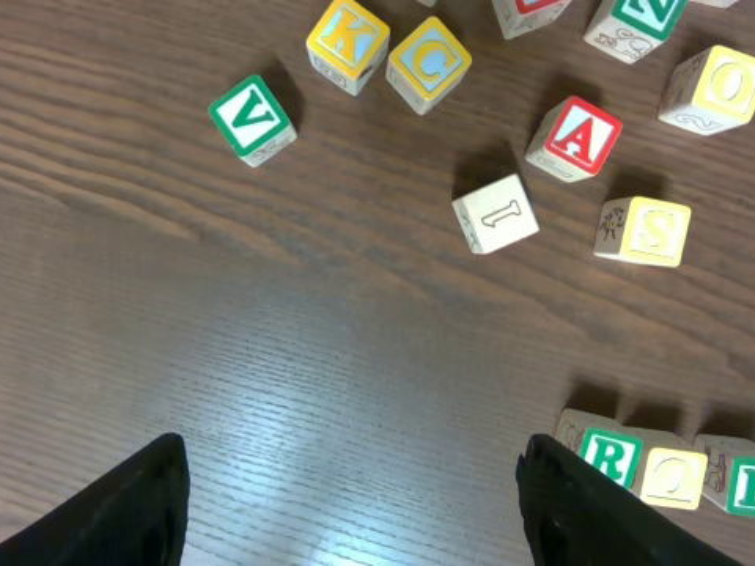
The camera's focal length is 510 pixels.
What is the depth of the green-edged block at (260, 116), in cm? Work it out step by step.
Actual size ≈ 3.1 cm
Endpoints: (226, 139), (279, 104)
Size in pixels = √((279 - 226)² + (139 - 104)²) = 64 px
Depth = focal length · actual size / size in pixels = 510 · 3.1 / 64 = 24.7 cm
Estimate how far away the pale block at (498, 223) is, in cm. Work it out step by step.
Actual size ≈ 3.0 cm
Endpoints: (483, 187), (508, 245)
Size in pixels = √((508 - 483)² + (245 - 187)²) = 63 px
Depth = focal length · actual size / size in pixels = 510 · 3.0 / 63 = 24.3 cm
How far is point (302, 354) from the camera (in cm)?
28.4
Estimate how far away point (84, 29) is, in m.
0.27
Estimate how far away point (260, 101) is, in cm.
24.4
